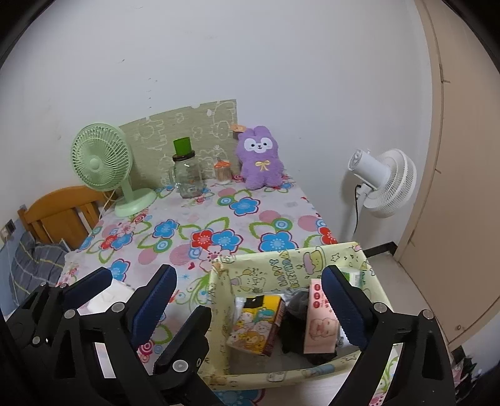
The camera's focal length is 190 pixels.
Which way, left or right in the camera view, would the purple plush toy need to slide to close the horizontal gap with the green desk fan @ (101, 154)?
left
Does the purple plush toy fail to be farther from the lens than the green desk fan @ (101, 154)?
no
If the image were mistakenly rotated 180 degrees, which side of centre would the white fan @ (387, 176) land on, right or left?
left
Which fits the blank to make this true, closer to or farther from: 'the purple plush toy is ___ the camera than the green desk fan @ (101, 154)'?
farther from
After rotating the image a quarter turn to the right, would the purple plush toy sit above or below the green desk fan @ (101, 154)?
below
If the white fan @ (387, 176) gets towed away from the middle of the image, which side goes last, left or right?
left
